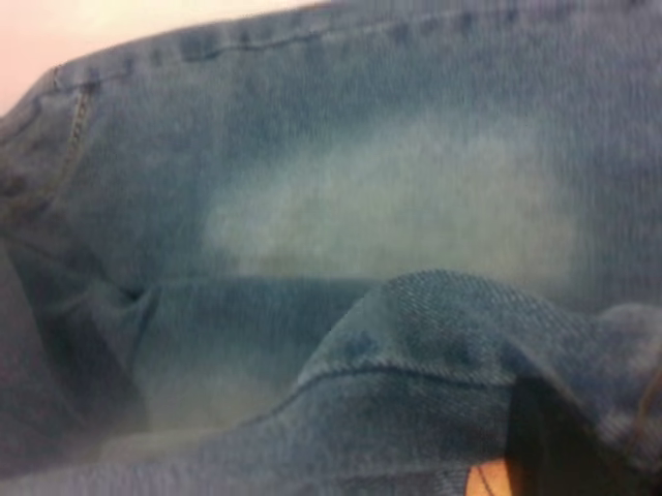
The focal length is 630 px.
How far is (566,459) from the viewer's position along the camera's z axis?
0.093m

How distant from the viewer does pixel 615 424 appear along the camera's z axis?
0.115 metres

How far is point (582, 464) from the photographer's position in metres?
0.092

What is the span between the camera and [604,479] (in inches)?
3.47

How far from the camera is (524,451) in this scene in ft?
0.359

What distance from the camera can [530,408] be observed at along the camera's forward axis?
0.110 metres

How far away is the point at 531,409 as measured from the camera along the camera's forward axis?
110 millimetres

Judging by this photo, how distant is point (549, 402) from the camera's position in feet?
0.366

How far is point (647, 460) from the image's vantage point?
10.5 cm
